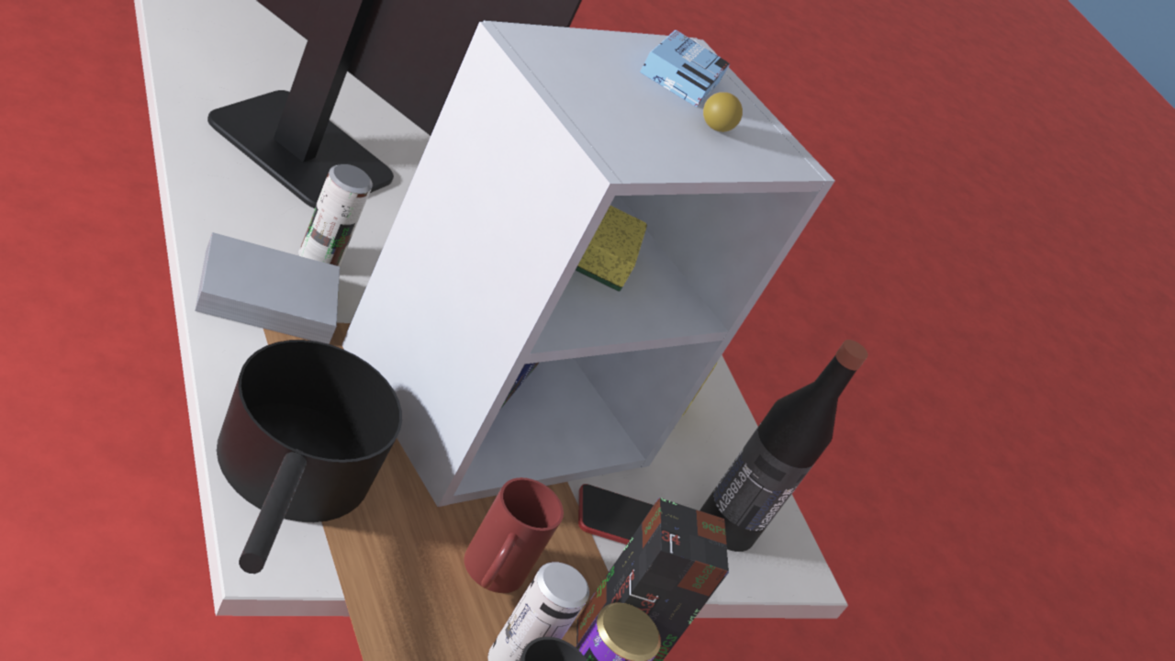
Operator: Give the 3D distance separating the can at (542, 610) and the sponge at (613, 249).
Robot: 1.4 ft
Operator: Quick sanity check: the sponge at (613, 249) more than 9 ft out from the camera? Reply YES or NO.
Robot: NO
Operator: The point at (220, 581) is it farther from camera than the point at (563, 446)? Reply YES or NO.
Robot: NO
Operator: how far away is the bottle at (781, 452) from the camera in this shot
Robot: 5.0 ft
Operator: Say the depth of the can at (542, 610).
Robot: 4.2 ft
Operator: How much distance separates the camera from the point at (1103, 574)?
Robot: 10.1 ft
Operator: Identify whichever of the point at (8, 590) and the point at (978, 185) lies farther from the camera.
Robot: the point at (978, 185)
